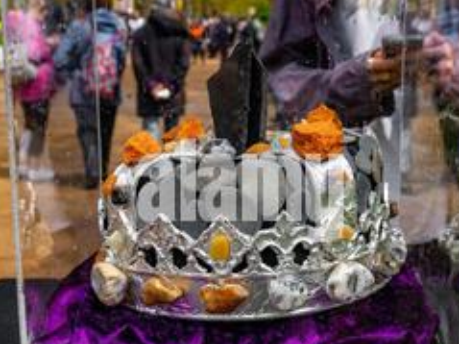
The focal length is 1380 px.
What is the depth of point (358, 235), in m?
0.968
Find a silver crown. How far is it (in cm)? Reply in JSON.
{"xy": [242, 258], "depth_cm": 93.3}
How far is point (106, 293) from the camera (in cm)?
95.1
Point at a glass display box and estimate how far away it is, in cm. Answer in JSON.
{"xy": [244, 173], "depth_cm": 93.3}
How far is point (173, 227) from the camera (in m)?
0.935
